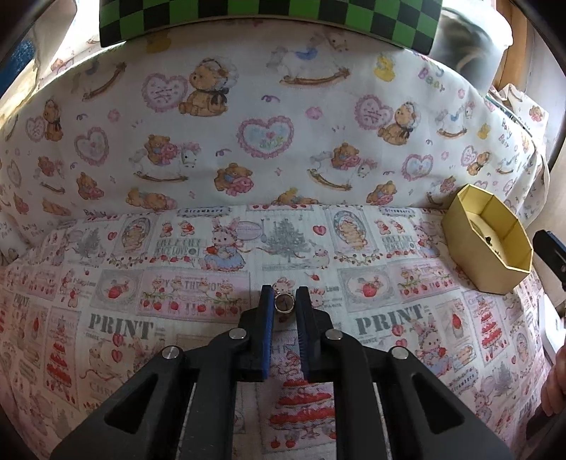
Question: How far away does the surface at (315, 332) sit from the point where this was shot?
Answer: About 8 centimeters.

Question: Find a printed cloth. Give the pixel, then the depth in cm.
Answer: (176, 283), 12 centimeters

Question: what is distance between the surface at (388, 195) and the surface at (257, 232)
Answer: 12 centimeters or so.

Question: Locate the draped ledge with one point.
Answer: (247, 149)

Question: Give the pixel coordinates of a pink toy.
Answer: I don't see the pink toy anywhere in the frame.

